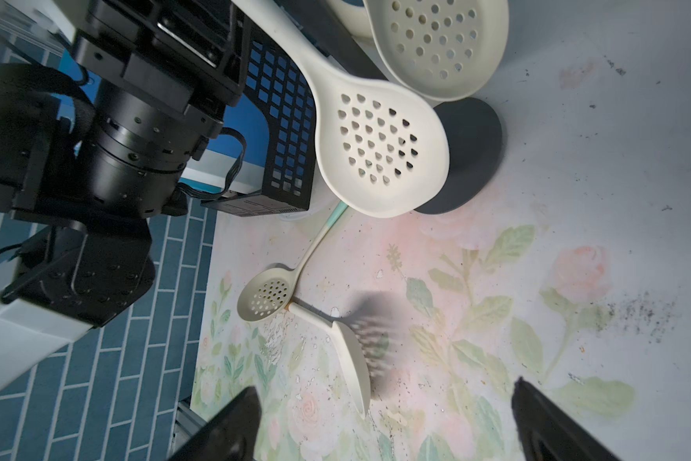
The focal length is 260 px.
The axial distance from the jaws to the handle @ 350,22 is 17.4 cm.
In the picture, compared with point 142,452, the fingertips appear higher.
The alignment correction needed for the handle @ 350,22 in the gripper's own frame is 2.3 cm to the left and 13.6 cm up.
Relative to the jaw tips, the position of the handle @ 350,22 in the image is higher.
